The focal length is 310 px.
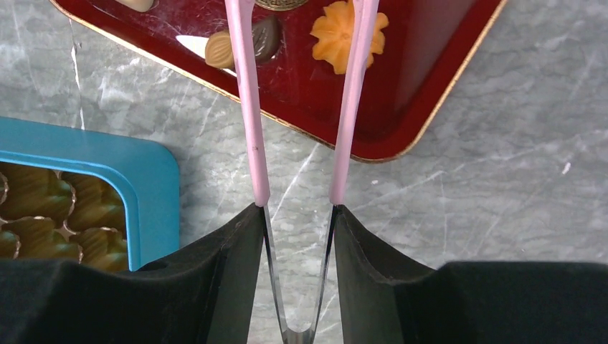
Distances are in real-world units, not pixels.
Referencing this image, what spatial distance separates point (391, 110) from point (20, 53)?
248 mm

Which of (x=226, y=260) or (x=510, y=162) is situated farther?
(x=510, y=162)

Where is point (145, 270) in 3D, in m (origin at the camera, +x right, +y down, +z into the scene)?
(-0.036, 0.022, 0.068)

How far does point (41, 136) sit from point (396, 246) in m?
0.25

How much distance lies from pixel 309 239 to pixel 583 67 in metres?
0.21

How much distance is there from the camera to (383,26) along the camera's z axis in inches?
7.08

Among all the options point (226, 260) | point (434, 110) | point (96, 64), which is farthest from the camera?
point (96, 64)

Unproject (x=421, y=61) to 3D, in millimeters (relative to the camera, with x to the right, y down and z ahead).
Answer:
(69, -68, 191)

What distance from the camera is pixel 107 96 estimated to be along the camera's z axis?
0.692ft

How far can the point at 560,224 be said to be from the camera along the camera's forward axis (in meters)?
0.22

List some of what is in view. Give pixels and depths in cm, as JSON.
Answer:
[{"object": "orange flower cookie", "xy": [333, 32], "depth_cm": 18.0}]

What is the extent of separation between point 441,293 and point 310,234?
20.7 centimetres

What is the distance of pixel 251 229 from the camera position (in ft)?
0.37

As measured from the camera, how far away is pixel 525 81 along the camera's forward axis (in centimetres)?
19.3

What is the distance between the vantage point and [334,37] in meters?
0.18

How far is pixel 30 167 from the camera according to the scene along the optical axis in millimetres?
205

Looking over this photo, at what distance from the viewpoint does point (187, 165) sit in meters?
0.23

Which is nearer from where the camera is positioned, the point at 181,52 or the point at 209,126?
the point at 181,52
